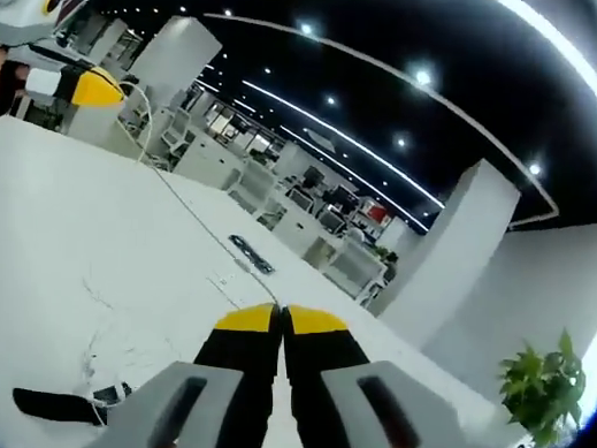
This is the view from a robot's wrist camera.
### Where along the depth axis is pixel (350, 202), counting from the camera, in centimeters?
Approximately 449.2 centimeters.

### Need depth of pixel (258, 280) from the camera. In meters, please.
It's 0.553 meters away.

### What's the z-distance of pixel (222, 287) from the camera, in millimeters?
Estimated at 420 millimeters.

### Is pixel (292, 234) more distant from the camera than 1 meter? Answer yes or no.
yes

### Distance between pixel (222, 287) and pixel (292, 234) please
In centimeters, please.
roughly 205.5 centimeters

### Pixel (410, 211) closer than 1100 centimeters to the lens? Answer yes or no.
yes

